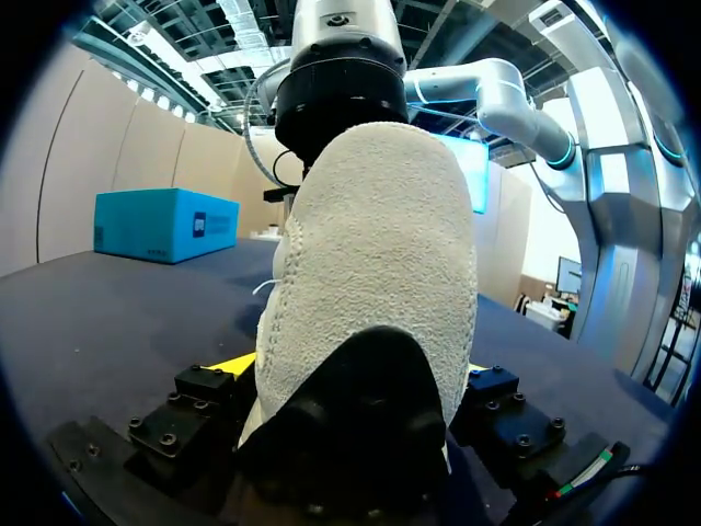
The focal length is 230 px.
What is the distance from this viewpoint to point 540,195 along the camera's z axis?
7.116 ft

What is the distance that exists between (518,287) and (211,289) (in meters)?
3.206

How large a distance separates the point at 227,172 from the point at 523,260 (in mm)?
3760

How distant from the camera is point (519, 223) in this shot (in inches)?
88.53

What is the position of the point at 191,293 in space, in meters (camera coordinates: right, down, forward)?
(-0.194, 0.031, 0.237)

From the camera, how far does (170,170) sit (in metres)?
1.694

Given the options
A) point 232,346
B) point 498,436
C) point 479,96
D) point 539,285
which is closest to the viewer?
point 498,436

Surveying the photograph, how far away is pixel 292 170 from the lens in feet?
7.263

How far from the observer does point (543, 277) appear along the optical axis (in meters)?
2.034

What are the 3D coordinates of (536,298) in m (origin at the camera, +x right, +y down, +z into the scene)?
(2.207, 0.358, 2.057)

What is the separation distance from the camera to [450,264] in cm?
6.0

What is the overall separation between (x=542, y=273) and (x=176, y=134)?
437.9cm

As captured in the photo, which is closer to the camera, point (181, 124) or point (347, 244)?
point (347, 244)

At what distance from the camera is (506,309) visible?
0.363 meters

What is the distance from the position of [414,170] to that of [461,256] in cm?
2.9

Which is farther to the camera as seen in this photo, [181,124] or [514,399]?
[181,124]

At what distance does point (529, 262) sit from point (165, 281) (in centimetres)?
327.7

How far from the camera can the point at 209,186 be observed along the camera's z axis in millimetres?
2111

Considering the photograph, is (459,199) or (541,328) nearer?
(459,199)

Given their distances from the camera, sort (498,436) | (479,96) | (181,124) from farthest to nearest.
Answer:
(181,124) > (479,96) > (498,436)

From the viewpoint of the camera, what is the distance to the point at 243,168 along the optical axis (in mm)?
2294

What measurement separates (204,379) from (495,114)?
55.1cm

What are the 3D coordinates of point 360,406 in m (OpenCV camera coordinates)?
(0.003, 0.033, 0.048)
